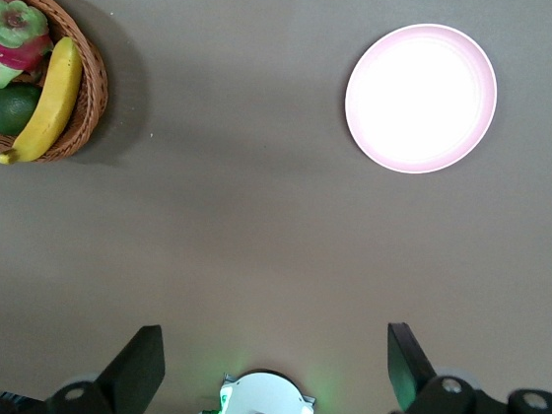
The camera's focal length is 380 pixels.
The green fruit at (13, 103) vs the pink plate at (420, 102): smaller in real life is the green fruit.
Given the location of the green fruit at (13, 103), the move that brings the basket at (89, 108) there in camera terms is 11 cm to the left, 1 cm up and 1 cm forward.
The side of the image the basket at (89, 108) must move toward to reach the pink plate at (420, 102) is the right.
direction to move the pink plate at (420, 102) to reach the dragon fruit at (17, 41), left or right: left
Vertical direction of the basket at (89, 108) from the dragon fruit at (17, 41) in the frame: down
